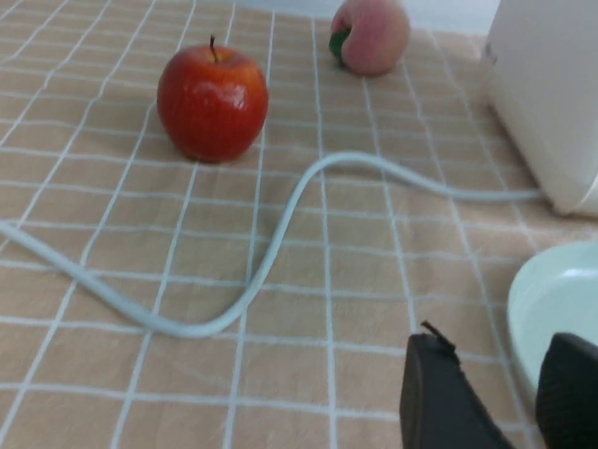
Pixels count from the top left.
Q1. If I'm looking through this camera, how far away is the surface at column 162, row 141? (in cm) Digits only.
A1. 42.6

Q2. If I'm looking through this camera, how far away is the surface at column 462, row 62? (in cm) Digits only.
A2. 64.5

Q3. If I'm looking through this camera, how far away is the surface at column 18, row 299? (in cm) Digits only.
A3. 28.8

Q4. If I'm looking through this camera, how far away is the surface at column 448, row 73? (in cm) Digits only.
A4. 61.6

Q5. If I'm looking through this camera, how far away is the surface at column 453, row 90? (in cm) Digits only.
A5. 58.3

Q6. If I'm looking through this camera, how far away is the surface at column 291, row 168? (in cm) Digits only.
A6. 42.0

